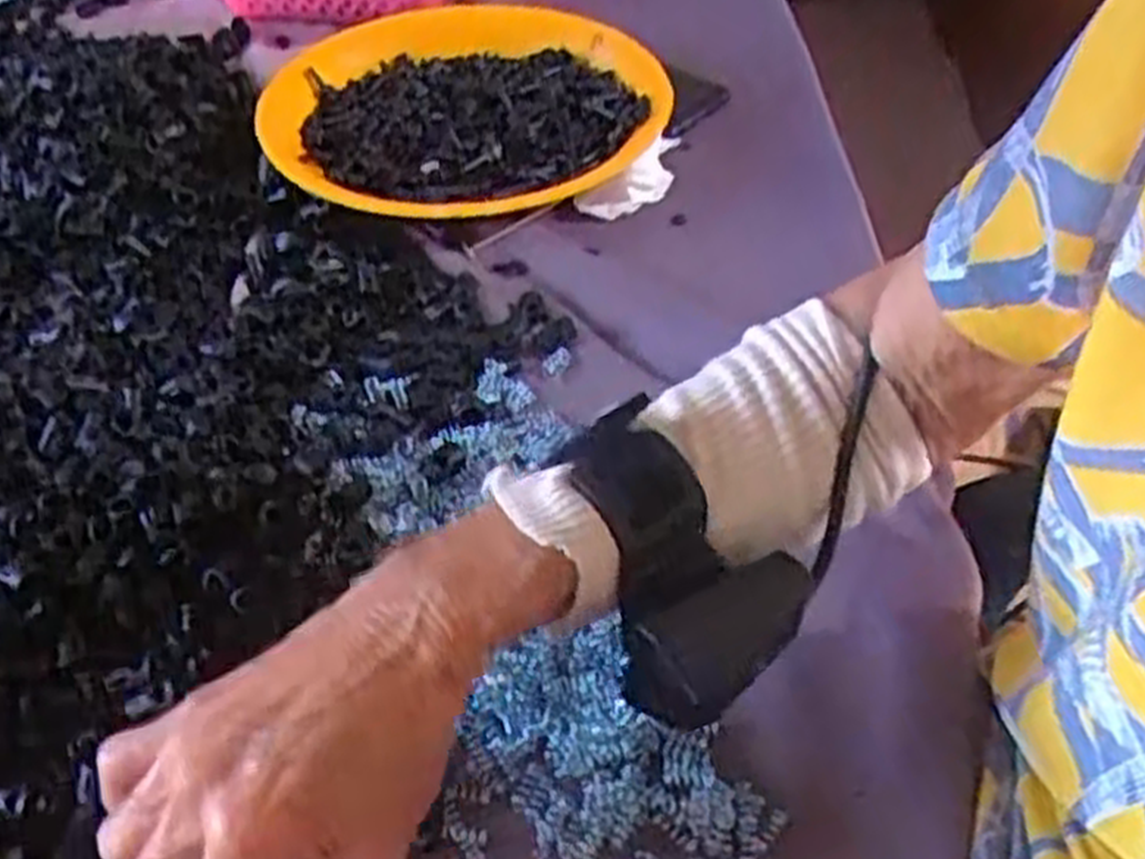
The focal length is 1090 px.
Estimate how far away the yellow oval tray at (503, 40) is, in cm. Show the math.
Opposite edges: (255, 111), (672, 111)
True span ≈ 26.0 cm
Span in pixels = 672 − 255 = 417 px
Depth = focal length × true span ÷ span in pixels = 1090 × 26.0 ÷ 417 = 68.0 cm
